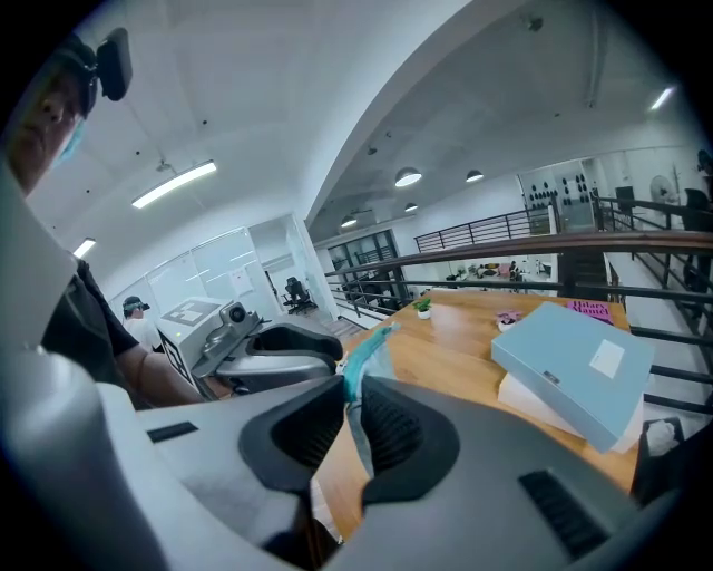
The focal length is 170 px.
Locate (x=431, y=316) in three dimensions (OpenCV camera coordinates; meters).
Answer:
(0.356, 0.113, 0.756)

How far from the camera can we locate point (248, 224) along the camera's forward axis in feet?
8.395

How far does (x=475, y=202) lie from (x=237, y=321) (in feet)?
23.304

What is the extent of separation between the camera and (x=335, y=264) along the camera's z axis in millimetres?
6085

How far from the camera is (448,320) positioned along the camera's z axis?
669mm

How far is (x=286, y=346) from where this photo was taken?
173 mm

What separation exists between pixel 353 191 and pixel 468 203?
4162mm

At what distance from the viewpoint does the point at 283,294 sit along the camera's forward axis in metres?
5.075

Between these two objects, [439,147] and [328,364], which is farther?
[439,147]

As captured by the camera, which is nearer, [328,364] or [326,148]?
[328,364]

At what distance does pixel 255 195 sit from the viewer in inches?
100.10

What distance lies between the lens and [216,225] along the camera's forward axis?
2.314 meters

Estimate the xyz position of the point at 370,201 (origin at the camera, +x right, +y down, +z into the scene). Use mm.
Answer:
(481, -3172, 5429)

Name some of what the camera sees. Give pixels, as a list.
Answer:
- pouch (358, 356)

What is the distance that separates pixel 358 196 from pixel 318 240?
2.132 meters

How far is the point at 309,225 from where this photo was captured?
3427mm

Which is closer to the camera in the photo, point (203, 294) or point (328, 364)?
point (328, 364)

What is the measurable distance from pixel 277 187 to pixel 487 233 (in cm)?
652.9
